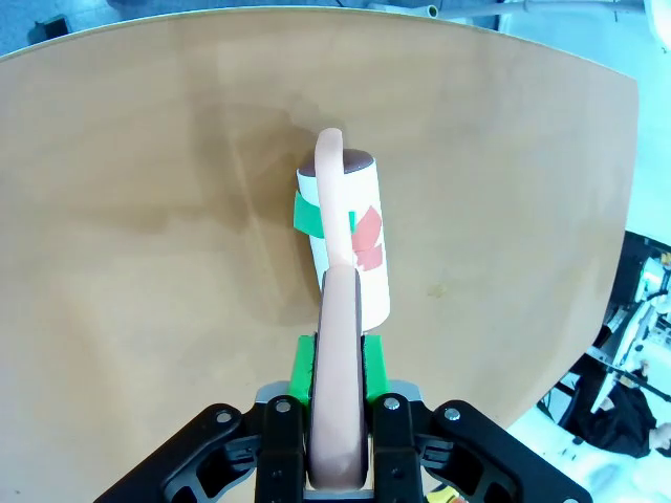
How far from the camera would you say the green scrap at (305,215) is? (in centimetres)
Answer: 19.7 cm
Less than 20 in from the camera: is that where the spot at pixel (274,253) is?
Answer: Yes
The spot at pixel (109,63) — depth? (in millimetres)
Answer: 139 mm
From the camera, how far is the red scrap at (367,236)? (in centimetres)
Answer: 18.7 cm
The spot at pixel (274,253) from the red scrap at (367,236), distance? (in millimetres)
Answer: 62 mm
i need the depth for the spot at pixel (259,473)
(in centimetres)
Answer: 7.9 cm
